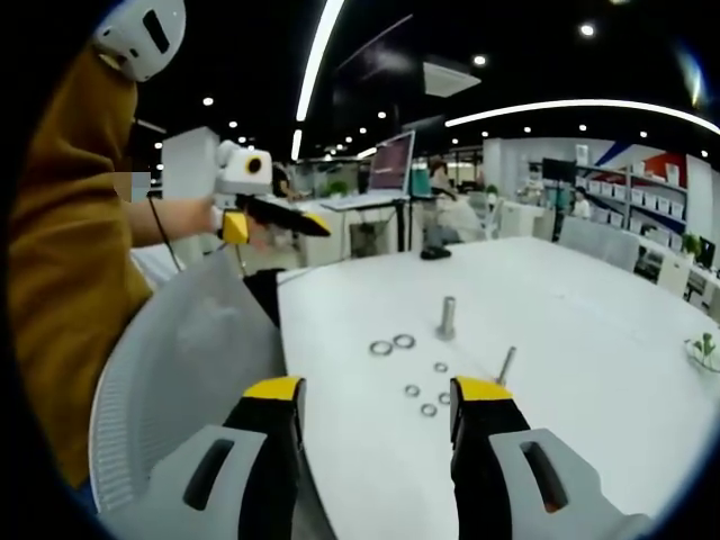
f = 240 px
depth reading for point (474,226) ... 6.9 ft
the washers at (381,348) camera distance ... 1.1 ft
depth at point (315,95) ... 9.2 ft
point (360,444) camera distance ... 0.6 ft
